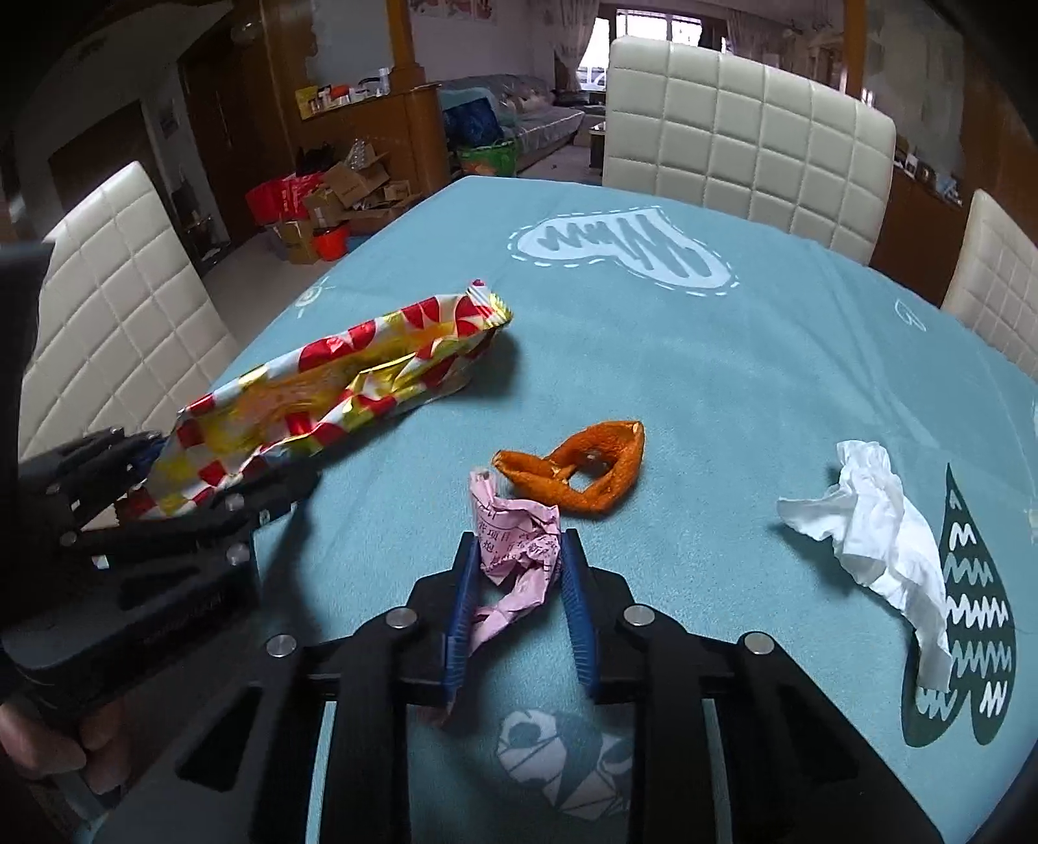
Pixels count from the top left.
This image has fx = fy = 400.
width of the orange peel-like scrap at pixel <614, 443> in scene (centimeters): 2.8
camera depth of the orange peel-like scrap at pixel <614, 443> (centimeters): 13.6
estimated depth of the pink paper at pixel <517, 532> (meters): 0.118
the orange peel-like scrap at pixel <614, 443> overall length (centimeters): 4.3
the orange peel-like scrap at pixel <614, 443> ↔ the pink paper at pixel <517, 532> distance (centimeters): 4.6
